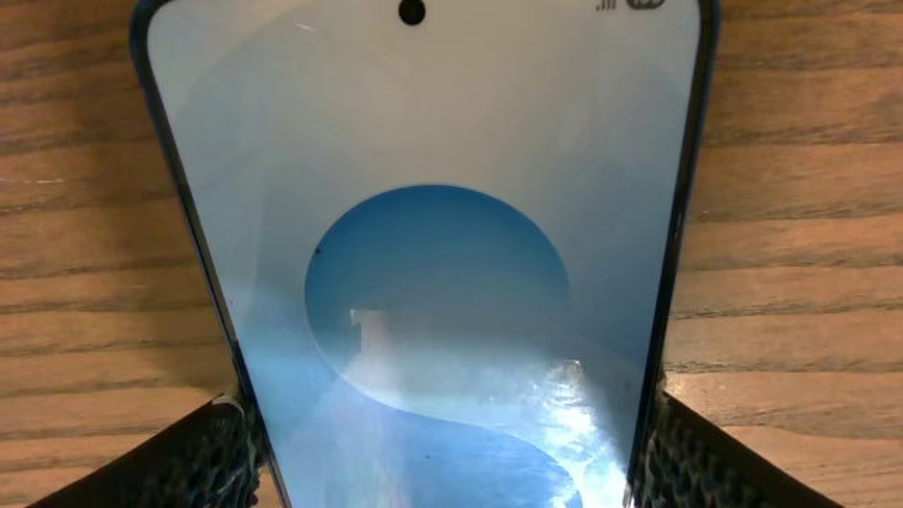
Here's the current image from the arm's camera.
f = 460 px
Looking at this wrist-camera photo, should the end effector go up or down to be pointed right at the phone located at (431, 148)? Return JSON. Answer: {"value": "up"}
